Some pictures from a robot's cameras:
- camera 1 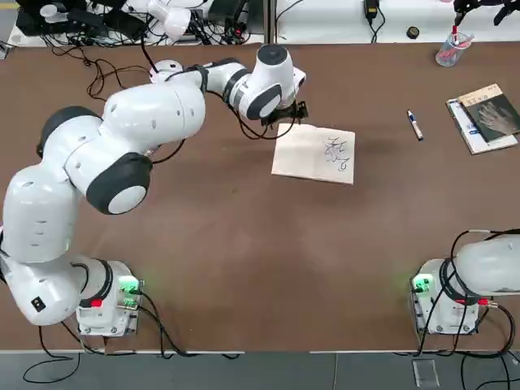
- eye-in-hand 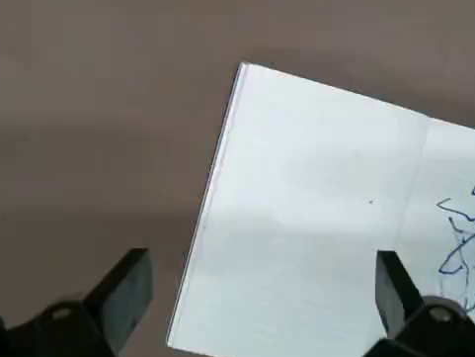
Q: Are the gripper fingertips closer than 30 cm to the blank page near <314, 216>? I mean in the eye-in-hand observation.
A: Yes
